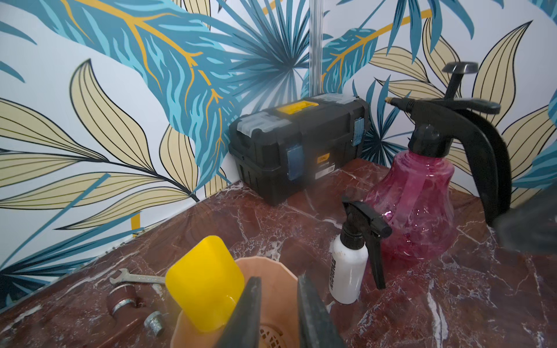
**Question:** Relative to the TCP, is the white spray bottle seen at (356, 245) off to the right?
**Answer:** yes

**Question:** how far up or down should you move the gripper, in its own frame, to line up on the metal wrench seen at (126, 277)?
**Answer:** 24.4 cm down

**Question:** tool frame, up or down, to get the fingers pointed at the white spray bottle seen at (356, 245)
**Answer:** down

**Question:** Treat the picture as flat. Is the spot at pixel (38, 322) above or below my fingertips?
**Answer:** below

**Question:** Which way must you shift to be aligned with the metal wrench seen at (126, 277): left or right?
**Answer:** left

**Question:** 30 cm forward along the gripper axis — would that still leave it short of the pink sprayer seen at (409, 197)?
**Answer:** no

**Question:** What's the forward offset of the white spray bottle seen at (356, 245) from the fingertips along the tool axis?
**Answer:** 12.6 cm

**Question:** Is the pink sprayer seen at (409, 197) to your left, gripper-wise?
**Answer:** no

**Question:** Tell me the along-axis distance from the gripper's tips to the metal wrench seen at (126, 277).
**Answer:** 18.4 cm

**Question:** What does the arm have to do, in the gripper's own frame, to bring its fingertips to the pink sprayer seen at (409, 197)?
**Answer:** 21.2 cm right; 8.7 cm down; 20.2 cm forward

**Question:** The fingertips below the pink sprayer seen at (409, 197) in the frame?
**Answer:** yes

